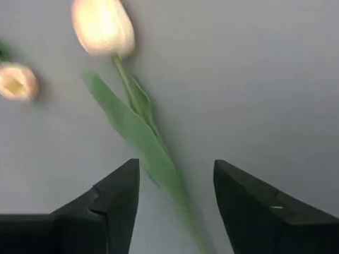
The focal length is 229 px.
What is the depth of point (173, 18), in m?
0.130
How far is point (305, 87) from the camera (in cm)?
10.1
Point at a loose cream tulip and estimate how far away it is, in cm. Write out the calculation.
Location: (103, 26)
Endpoints: (73, 28), (133, 28)
Size in the image = 133 - 73 = 60 px
Real size: about 3.6 cm
Distance = focal length * real size / size in the image = 229 * 3.6 / 60 = 13.7 cm
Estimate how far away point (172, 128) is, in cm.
14.1
